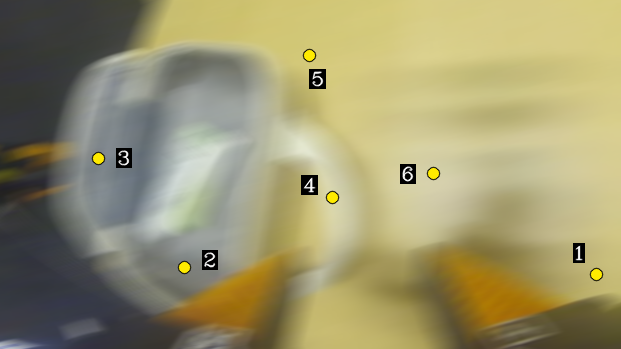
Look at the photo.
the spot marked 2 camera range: 349 millimeters
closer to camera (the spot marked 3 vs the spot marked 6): the spot marked 6
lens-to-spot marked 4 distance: 210 millimeters
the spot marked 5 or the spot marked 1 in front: the spot marked 1
